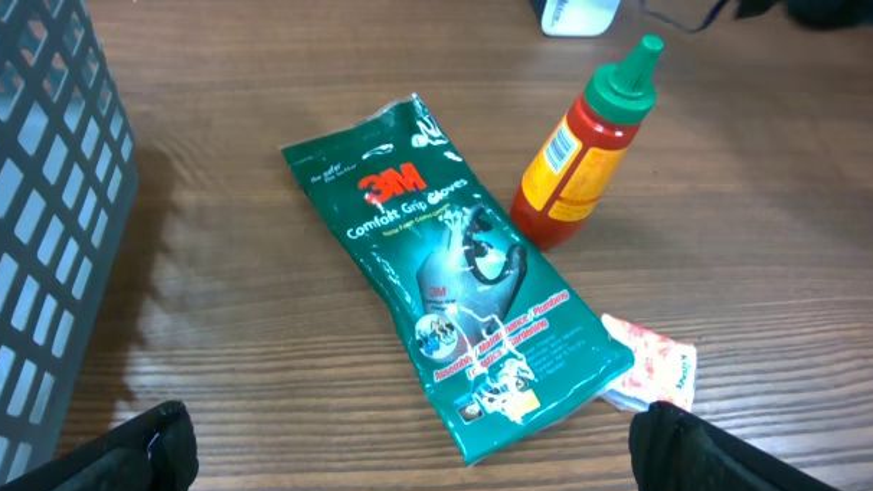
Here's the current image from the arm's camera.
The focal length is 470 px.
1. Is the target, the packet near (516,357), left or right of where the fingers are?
right
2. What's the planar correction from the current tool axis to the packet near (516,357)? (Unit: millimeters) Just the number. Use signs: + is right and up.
(65, -126)
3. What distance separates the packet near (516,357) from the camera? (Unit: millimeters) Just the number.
317
